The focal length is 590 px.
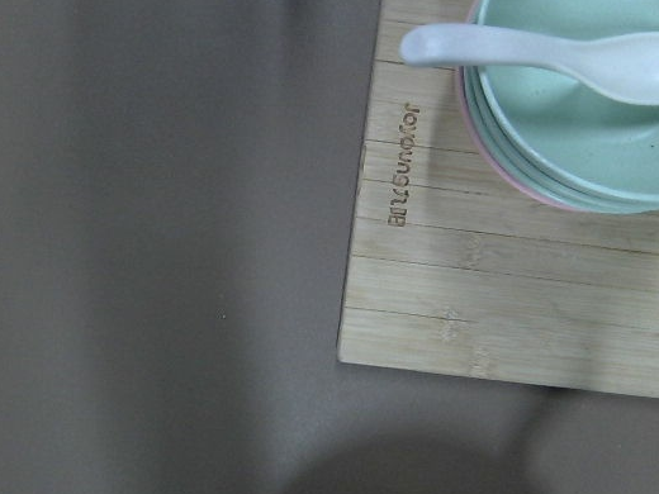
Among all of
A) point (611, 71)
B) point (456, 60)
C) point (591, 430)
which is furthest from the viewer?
point (591, 430)

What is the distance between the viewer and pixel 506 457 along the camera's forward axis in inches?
14.59

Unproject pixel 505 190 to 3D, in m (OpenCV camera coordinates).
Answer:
(0.102, -0.033, 0.341)

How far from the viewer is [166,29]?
1.121ft

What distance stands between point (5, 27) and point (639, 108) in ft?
1.14

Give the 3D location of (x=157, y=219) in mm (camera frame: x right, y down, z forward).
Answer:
(-104, -16, 351)

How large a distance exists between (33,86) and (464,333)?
29.4cm

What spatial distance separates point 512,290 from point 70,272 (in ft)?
0.87

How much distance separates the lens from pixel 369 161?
0.34m

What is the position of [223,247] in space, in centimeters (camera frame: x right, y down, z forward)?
(-6.4, 0.0, 35.4)

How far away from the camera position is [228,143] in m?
0.35

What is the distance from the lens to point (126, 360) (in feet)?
1.18

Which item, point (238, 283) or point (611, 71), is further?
point (238, 283)

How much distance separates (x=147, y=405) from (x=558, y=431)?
255 millimetres

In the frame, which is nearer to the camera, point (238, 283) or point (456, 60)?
point (456, 60)

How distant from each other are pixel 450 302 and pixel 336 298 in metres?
0.07

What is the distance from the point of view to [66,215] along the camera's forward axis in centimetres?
34.9

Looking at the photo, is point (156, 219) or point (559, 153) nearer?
point (559, 153)

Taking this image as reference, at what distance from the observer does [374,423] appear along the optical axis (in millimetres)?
366

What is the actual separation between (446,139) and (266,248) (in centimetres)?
12.4

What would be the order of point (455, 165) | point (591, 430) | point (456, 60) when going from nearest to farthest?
point (456, 60) < point (455, 165) < point (591, 430)

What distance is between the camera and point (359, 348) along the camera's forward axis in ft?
1.14

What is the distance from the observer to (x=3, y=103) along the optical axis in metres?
0.34
